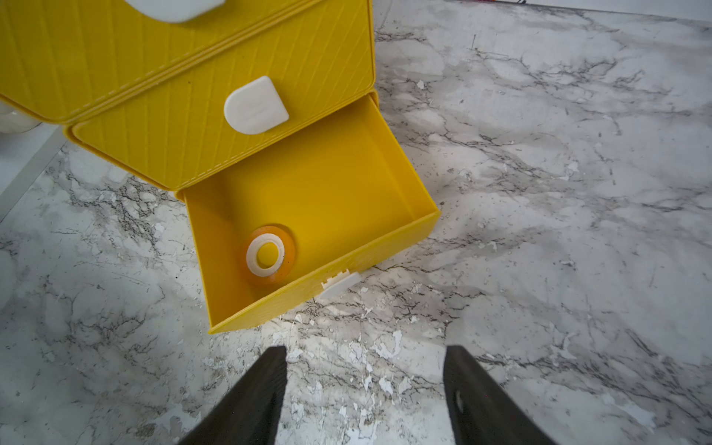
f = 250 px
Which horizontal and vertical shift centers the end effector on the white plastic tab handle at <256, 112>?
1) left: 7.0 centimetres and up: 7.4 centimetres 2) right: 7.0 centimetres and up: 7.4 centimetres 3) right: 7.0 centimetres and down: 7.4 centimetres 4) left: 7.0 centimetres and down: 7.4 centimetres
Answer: 1)
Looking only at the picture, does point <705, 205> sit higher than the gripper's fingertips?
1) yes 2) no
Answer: 1)
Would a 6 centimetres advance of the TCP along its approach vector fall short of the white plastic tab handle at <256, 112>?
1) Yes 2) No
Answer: 1)
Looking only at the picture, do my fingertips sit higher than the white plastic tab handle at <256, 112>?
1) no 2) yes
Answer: 1)
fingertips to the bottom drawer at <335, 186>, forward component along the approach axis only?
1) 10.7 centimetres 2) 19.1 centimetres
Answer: 2)
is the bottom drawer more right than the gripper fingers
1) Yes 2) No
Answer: 2)
